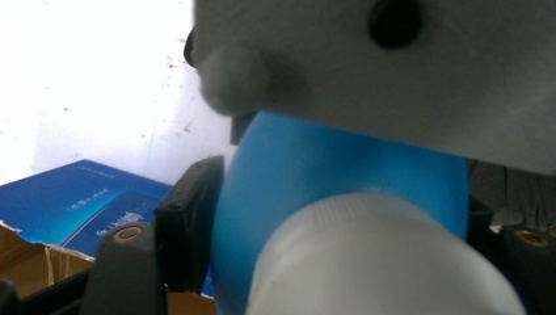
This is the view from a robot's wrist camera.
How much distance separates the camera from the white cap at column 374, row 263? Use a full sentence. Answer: The picture puts the white cap at column 374, row 263 at a depth of 5.1 centimeters.
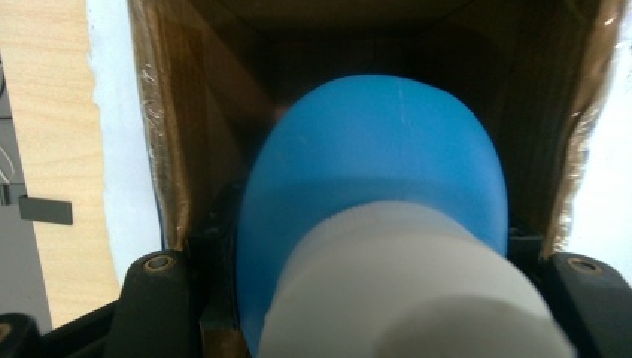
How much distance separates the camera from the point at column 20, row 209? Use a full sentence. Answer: The picture puts the point at column 20, row 209 at a depth of 28.1 centimeters.
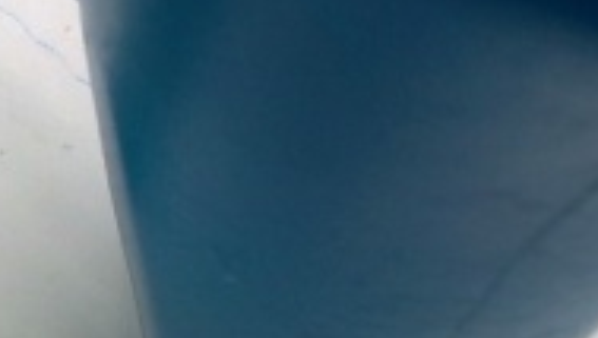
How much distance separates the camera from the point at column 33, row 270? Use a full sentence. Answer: The picture puts the point at column 33, row 270 at a depth of 16.4 centimeters.
